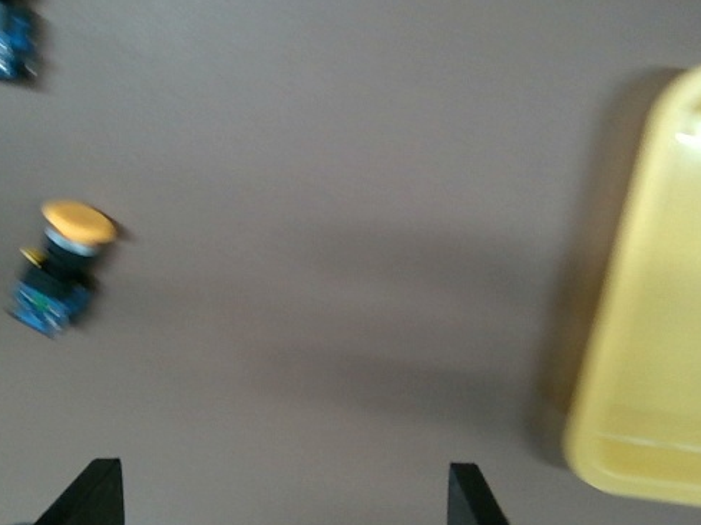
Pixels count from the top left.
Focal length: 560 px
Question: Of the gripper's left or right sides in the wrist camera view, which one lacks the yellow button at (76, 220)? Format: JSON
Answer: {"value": "right"}

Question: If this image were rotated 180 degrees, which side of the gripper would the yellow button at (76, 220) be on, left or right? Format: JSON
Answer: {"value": "right"}

